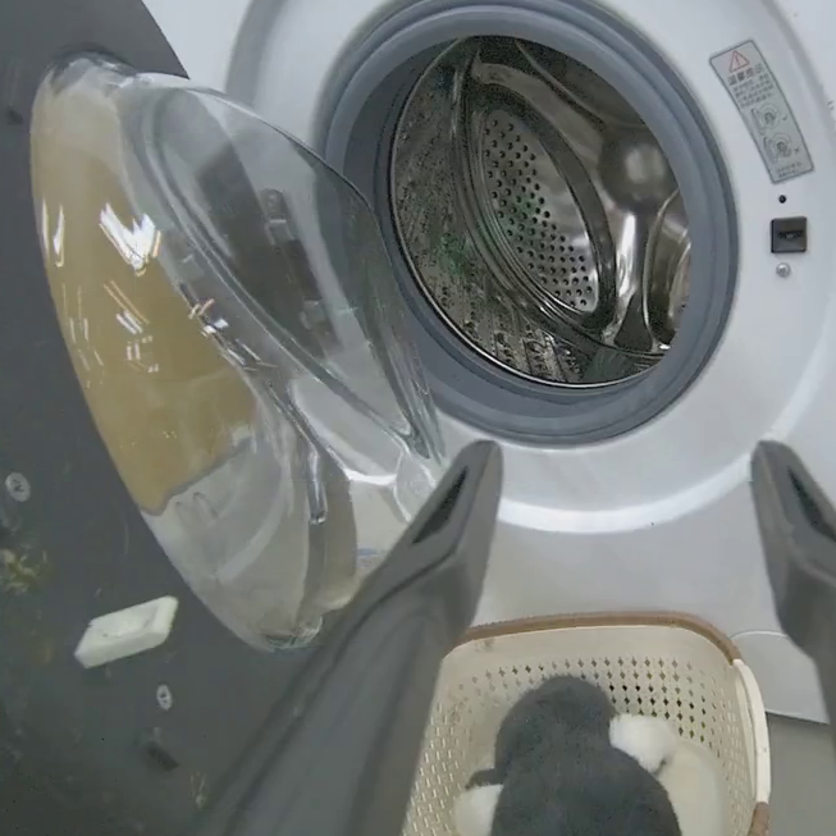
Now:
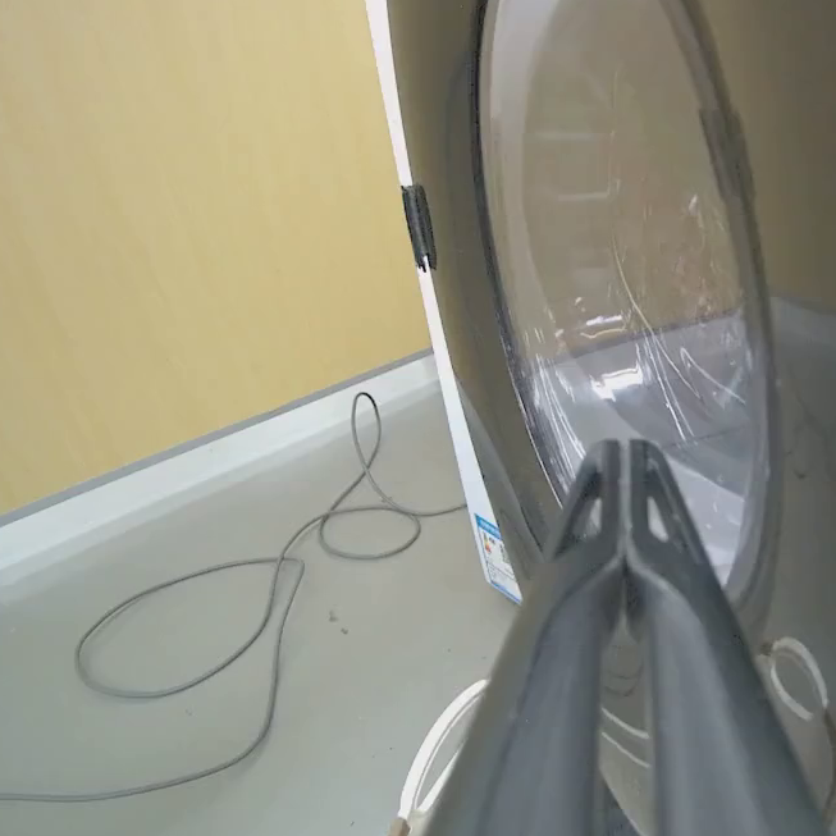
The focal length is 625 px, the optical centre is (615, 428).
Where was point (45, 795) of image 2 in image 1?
out of view
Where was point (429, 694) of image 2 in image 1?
hidden
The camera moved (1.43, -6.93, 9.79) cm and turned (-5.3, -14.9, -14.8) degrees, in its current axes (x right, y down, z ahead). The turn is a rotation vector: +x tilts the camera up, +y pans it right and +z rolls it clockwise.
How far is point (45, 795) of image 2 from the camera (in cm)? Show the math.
Match in image 1: out of view, so can't triangulate
Estimated depth ≈ 56.3 cm
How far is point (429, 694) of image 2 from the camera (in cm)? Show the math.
Match in image 1: hidden, so can't triangulate
Estimated depth ≈ 65.4 cm
